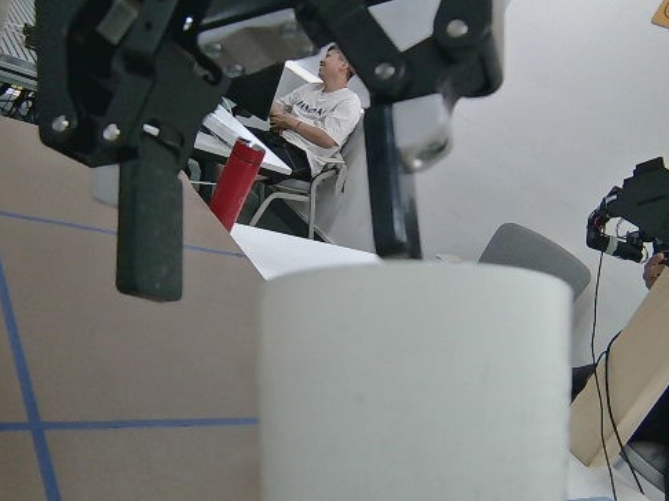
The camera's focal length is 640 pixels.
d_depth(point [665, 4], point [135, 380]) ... 187.5 cm
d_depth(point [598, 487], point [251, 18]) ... 93.2 cm
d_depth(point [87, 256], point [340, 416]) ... 72.3 cm
